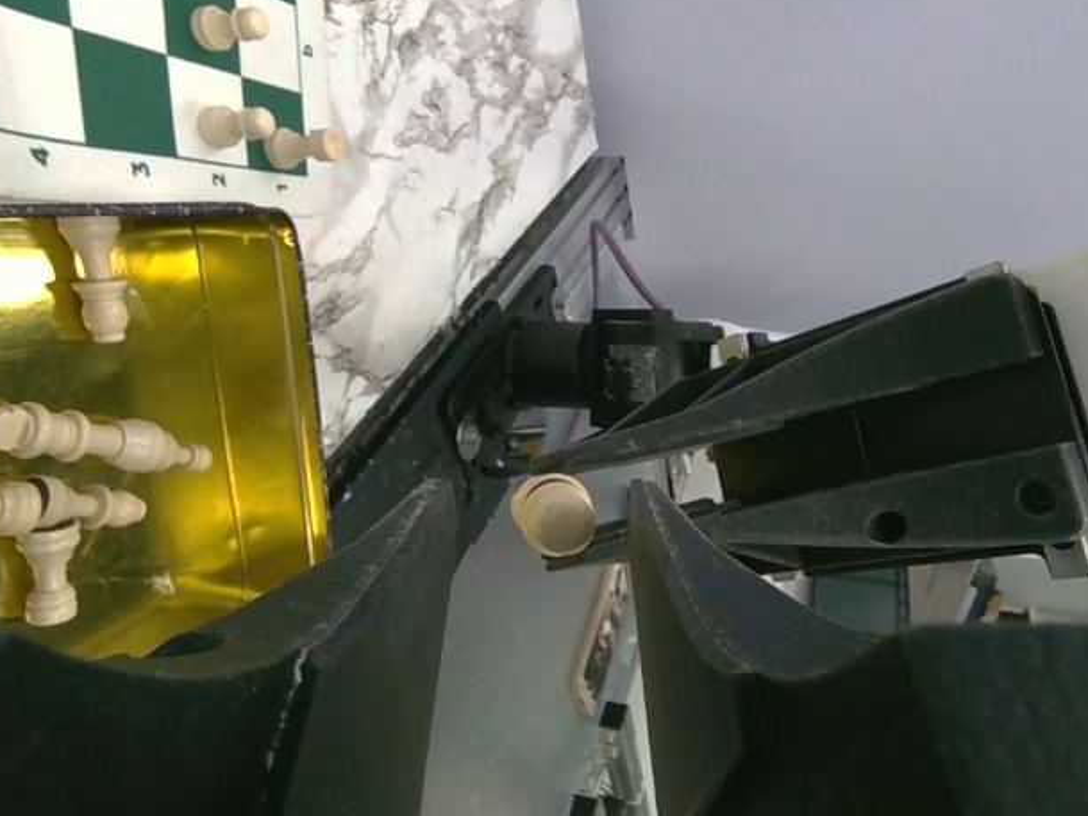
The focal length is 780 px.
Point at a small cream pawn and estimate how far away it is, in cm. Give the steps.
Position in the image: (225, 29)
Edges: (192, 28), (268, 28)
Apparent size = 268 - 192 = 76 px
Actual size ≈ 3.0 cm
Distance from the camera = focal length × actual size / apparent size = 780 × 3.0 / 76 = 30.8 cm
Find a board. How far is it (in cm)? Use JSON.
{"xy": [20, 79], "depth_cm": 23.4}
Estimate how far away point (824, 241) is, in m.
0.773
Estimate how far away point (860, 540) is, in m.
0.185
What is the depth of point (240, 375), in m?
0.300
